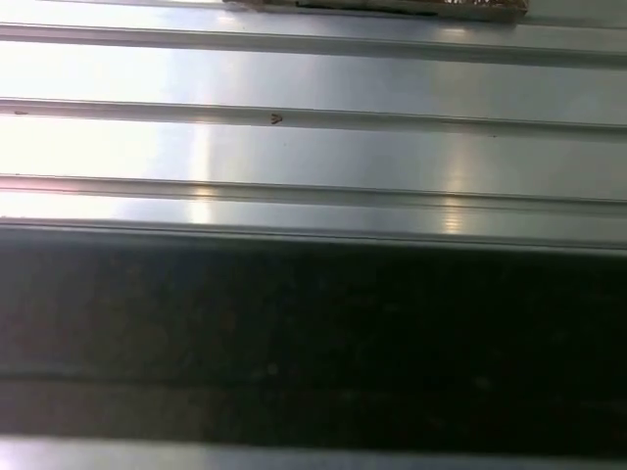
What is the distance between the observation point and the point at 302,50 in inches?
7.93

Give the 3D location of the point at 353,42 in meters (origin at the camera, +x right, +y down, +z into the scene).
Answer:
(0.022, -0.103, 0.202)

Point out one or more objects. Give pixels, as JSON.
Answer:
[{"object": "dark band", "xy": [313, 333]}]

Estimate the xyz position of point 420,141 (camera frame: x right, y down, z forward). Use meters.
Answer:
(0.056, -0.050, 0.197)

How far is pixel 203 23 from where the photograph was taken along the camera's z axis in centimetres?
20.2

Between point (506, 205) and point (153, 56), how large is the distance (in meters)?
0.20

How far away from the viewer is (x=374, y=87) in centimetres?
20.0

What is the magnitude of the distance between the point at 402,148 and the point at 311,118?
0.05 metres

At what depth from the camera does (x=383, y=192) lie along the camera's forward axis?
0.19 meters

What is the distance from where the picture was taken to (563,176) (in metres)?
0.20

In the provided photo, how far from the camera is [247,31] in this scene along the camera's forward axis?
0.20m

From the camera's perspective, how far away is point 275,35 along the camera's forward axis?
7.94 inches

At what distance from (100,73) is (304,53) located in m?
0.11

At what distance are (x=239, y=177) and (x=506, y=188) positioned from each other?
134 mm

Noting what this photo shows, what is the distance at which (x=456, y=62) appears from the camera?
0.20 meters
